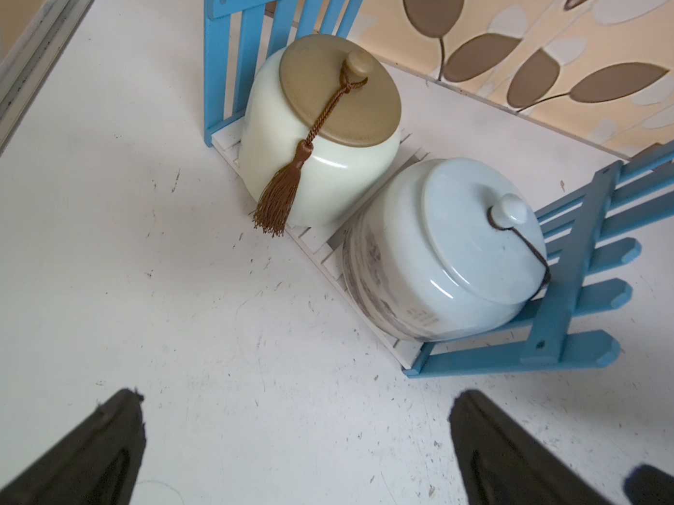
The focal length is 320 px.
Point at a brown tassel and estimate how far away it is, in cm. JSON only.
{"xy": [279, 194], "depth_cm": 25.3}
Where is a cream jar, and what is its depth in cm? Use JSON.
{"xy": [320, 145], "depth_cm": 22.6}
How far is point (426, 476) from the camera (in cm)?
27.0
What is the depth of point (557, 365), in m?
0.175
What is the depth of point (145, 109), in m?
0.319
